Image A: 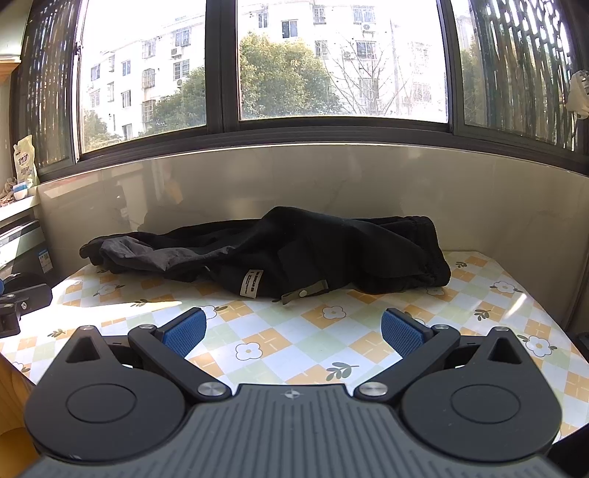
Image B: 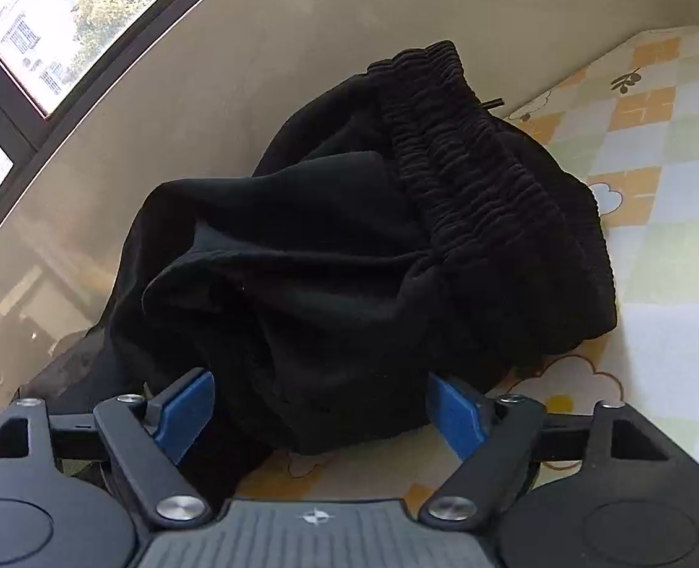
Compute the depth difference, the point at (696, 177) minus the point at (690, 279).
3.2 cm.

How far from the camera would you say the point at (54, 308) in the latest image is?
57.6 cm.

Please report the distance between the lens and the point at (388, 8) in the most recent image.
39.0 cm.

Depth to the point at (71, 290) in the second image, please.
56.1 cm.

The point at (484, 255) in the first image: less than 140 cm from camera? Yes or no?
Yes.

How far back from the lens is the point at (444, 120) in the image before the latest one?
70.6 cm.

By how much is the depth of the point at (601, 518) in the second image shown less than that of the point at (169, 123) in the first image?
78.9 cm.

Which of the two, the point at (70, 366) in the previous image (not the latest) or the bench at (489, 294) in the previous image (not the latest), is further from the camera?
The bench at (489, 294) in the previous image (not the latest).

